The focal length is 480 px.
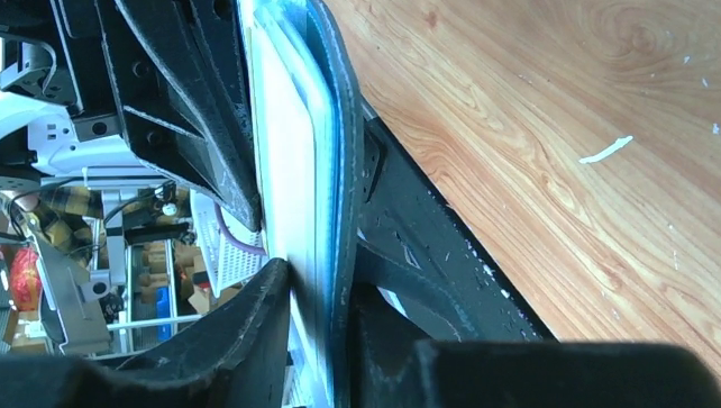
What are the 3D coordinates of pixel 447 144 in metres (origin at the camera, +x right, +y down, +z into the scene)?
(0.070, -0.049, 0.399)

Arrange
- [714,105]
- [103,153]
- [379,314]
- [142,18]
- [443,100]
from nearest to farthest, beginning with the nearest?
[379,314]
[142,18]
[714,105]
[443,100]
[103,153]

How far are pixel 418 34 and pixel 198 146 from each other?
0.307m

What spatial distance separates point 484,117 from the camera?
0.354 meters

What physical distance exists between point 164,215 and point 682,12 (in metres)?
1.464

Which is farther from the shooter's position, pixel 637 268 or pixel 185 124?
pixel 637 268

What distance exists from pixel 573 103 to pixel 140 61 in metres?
0.229

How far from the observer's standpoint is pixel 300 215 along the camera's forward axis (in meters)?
0.117

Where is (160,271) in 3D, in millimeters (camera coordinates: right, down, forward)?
(-1882, 631, 4405)

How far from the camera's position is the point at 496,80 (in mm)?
341

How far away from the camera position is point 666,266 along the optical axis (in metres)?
0.235

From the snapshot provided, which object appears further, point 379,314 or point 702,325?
point 702,325

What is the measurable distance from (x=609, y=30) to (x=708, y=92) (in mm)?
64

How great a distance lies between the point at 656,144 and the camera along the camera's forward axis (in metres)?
0.238

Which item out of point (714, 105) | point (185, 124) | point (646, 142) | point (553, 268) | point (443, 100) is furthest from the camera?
point (443, 100)

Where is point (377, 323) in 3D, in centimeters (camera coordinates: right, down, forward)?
(0.3, 2.3, 9.2)

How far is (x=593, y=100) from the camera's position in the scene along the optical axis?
0.270 meters

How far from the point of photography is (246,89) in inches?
6.70

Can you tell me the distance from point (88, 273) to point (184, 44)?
0.889 meters

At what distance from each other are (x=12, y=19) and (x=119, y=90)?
0.324ft

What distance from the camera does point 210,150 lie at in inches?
6.71

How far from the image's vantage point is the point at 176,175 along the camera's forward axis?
0.195m

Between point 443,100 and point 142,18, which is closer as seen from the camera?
point 142,18
